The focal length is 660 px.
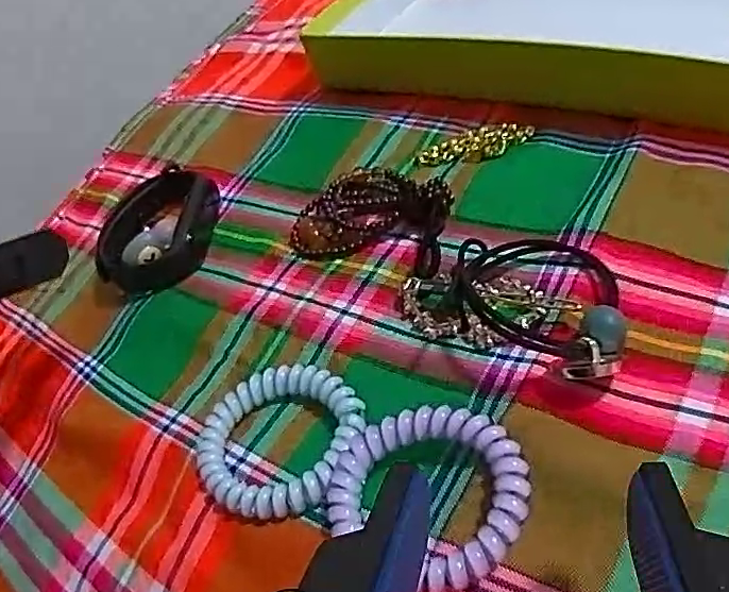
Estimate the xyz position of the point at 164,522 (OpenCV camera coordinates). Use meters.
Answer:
(-0.067, 0.069, 0.193)

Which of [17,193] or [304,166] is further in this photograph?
[17,193]

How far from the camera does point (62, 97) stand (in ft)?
2.845

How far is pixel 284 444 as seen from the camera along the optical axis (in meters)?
0.196

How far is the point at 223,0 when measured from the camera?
3.015 ft

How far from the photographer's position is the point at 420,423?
0.170 m

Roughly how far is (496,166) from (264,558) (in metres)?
0.160

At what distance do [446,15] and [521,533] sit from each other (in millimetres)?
284

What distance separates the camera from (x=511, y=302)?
7.55 inches

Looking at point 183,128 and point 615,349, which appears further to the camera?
point 183,128

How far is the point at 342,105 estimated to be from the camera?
30.8 cm

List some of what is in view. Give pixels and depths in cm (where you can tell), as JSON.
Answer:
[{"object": "gold chain", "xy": [474, 146]}, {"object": "purple tie", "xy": [437, 487]}, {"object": "yellow-green tray", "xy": [612, 88], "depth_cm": 22.2}, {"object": "black cord necklace", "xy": [516, 296]}]

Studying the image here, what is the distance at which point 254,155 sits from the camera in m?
0.311

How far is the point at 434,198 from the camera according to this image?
0.226m

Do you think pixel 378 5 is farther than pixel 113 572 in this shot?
Yes

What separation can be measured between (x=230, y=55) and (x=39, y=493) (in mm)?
287

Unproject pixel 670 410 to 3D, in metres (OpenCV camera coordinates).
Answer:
(0.078, 0.030, 0.154)

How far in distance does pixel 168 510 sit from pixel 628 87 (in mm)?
215
